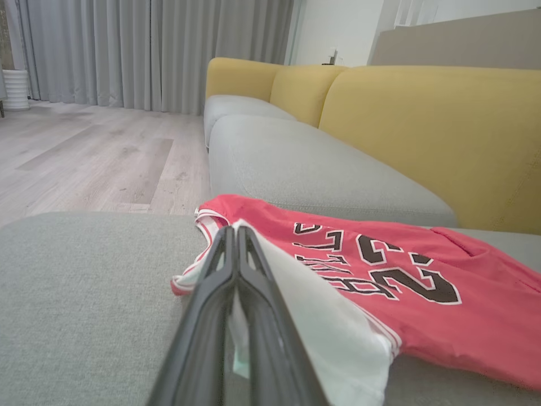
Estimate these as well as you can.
(1) dist the surface at [109, 16] to the surface at [210, 97]?
a) 4.95 metres
b) 2.83 metres
c) 1.62 metres
Solution: c) 1.62 metres
(2) dist the surface at [5, 190] to the surface at [422, 261]?
a) 3.96 metres
b) 1.48 metres
c) 6.48 metres
d) 2.42 metres
Solution: b) 1.48 metres
(3) dist the surface at [114, 78] to the surface at [19, 165]?
a) 1.07 metres
b) 2.22 metres
Solution: b) 2.22 metres
(4) From where this photo was taken, how far away is the surface at [114, 78]?
a) 6.26 metres
b) 3.02 metres
Solution: b) 3.02 metres
(5) I'd like the distance from the camera to the surface at [210, 97].
a) 4.14 metres
b) 2.45 metres
c) 1.45 metres
d) 6.99 metres
Solution: b) 2.45 metres
(6) depth from camera for the surface at [109, 16]
a) 4.52 metres
b) 2.77 metres
c) 7.39 metres
d) 12.06 metres
Solution: b) 2.77 metres
(7) From this vantage point, how far off is the surface at [378, 224]?
a) 2.50 metres
b) 0.40 metres
c) 1.36 metres
d) 0.74 metres
Solution: b) 0.40 metres
